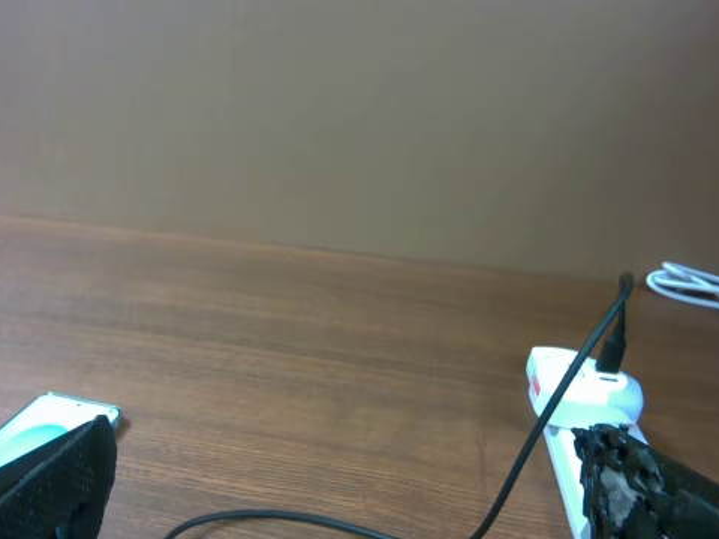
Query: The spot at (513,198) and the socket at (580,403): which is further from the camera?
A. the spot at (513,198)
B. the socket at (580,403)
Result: A
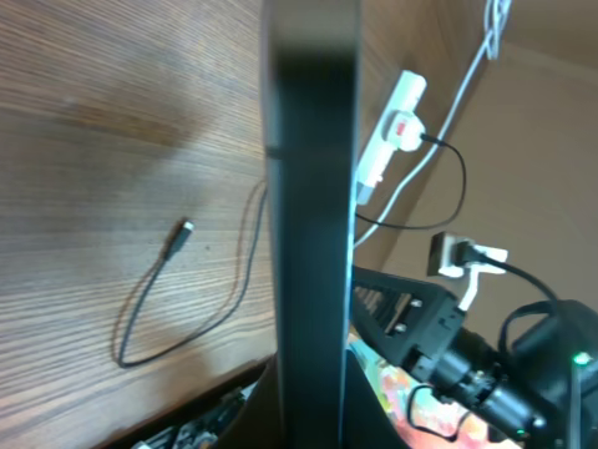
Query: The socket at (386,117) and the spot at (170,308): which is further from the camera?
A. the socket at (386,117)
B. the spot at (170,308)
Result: A
